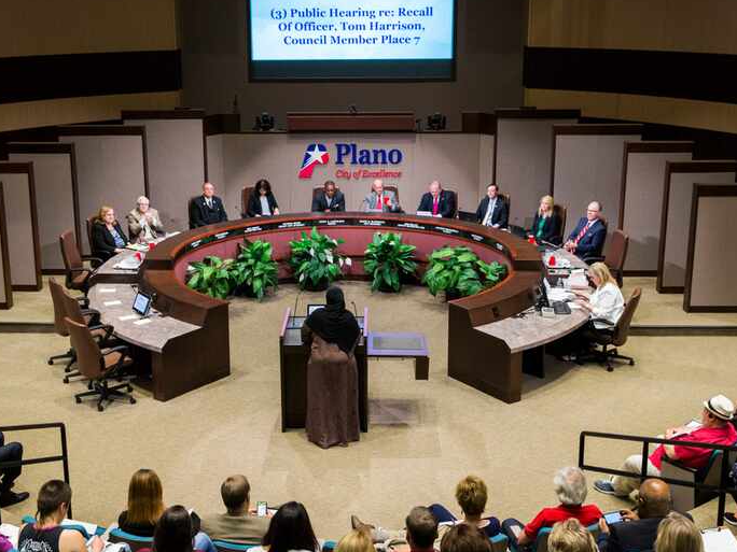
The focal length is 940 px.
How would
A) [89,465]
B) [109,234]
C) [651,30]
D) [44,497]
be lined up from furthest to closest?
[651,30], [109,234], [89,465], [44,497]

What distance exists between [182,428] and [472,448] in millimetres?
2556

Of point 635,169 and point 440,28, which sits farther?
point 440,28

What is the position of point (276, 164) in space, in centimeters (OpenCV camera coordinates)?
(-153, -186, 1564)

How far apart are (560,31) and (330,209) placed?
5.72m

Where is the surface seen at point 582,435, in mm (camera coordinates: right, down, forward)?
(1513, 1129, 6707)

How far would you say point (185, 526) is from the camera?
4581 millimetres

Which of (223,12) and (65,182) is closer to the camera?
(65,182)

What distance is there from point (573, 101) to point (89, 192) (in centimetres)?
834

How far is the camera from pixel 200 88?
18.4 meters

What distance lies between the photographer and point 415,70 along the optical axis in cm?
1754

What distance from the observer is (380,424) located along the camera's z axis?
8.49 meters

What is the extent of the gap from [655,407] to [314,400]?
3294mm

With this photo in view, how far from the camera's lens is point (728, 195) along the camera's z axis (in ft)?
36.6

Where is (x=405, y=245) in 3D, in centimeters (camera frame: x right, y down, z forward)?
(50, -41, 1273)

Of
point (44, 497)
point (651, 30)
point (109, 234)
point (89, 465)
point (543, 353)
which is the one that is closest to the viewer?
point (44, 497)

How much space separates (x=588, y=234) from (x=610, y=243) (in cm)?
129

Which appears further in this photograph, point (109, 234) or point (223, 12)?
point (223, 12)

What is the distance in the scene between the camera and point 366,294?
12.6 meters

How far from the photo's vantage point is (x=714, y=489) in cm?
620

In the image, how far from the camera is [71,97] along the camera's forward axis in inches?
632

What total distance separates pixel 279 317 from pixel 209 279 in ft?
3.19

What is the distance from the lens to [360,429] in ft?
27.2
